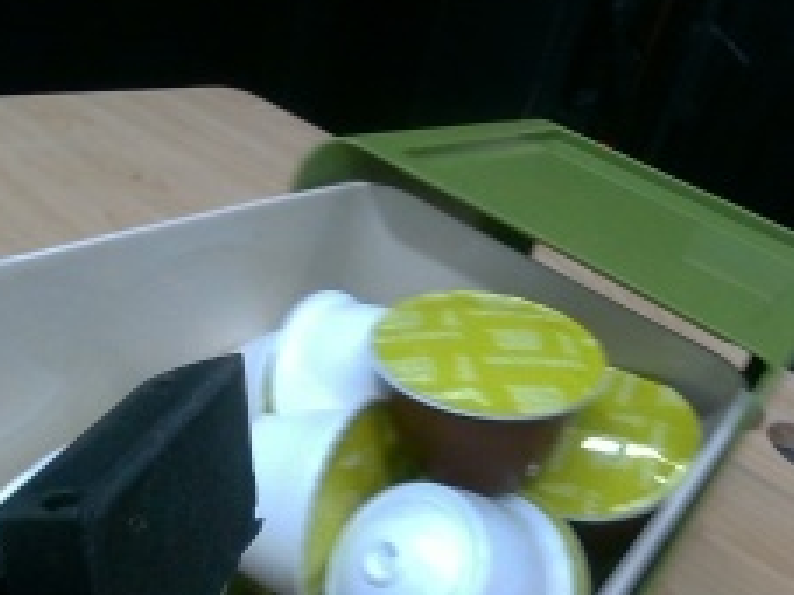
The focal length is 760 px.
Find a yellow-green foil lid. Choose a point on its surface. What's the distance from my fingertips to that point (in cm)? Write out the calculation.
Where the fingertips would meet: pixel (531, 411), depth ≈ 11.2 cm
Yellow-green foil lid: pixel (484, 355), depth ≈ 16.5 cm
Ahead = object depth − fingertip depth = 16.5 − 11.2 = 5.3 cm
Right of the fingertips ≈ -0.6 cm
Down from the fingertips ≈ -0.9 cm
Total distance = √(ahead² + right² + down²) = √(5.3² + (-0.6)² + (-0.9)²) = 5.4 cm
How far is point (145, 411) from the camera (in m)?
0.073
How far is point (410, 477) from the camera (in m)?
0.172
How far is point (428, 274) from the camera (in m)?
0.237
